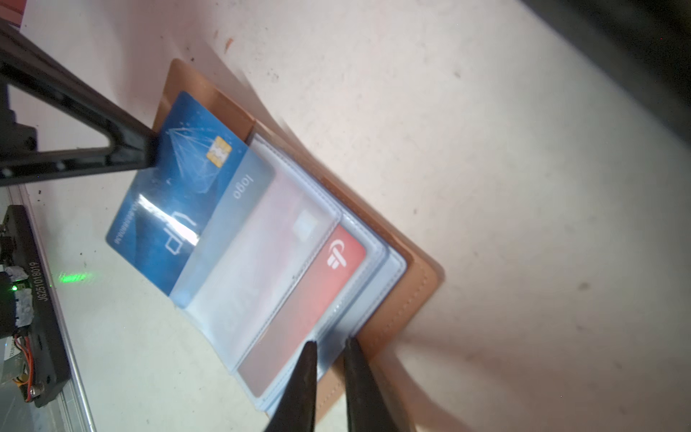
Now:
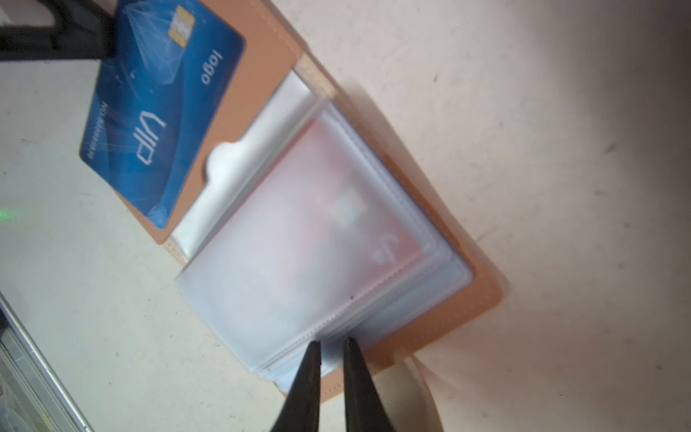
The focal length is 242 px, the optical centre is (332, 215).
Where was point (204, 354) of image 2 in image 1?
out of view
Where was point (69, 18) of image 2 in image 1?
moved
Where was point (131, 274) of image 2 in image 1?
[169, 347]
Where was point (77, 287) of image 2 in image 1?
[127, 352]
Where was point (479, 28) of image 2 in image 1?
[450, 179]
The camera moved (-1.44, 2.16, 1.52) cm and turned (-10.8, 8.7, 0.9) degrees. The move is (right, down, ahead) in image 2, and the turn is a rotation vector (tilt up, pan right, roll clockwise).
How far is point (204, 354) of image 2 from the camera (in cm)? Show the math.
Match in image 1: out of view, so can't triangulate
Estimated depth ≈ 13.1 cm
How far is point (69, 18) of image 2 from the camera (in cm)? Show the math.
Match in image 1: it moved, so can't triangulate
Estimated depth ≈ 8.8 cm
